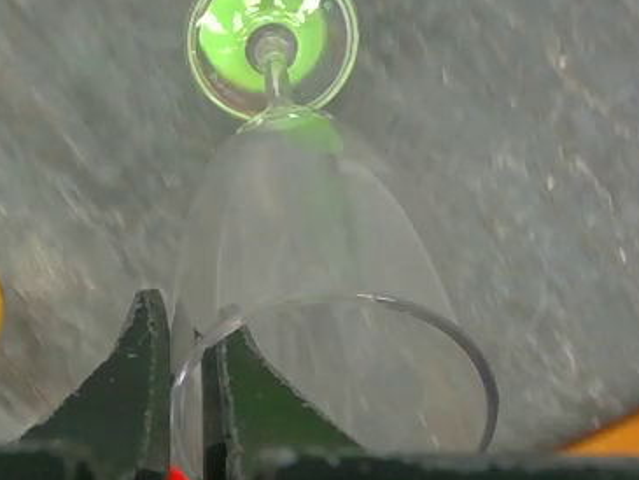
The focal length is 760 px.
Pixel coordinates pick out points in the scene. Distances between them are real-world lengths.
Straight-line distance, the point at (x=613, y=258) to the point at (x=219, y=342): 0.41 meters.
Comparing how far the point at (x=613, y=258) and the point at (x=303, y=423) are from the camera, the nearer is the point at (x=303, y=423).
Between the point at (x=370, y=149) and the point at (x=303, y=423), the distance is 0.37 meters.
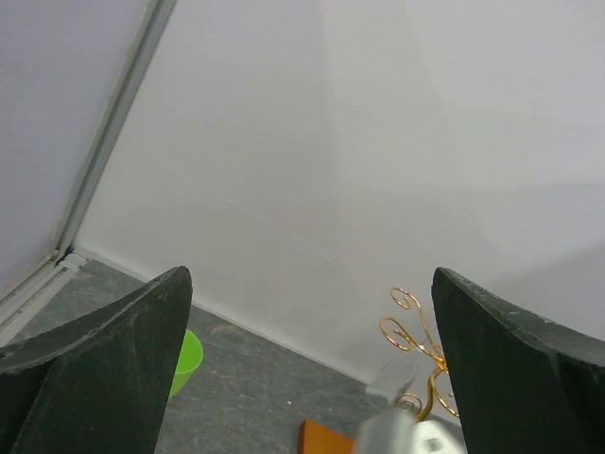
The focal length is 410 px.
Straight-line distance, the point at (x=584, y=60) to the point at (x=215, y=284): 0.84 meters.
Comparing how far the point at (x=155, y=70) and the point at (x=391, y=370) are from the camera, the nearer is the point at (x=155, y=70).
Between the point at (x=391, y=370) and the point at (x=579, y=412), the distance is 0.98 meters.
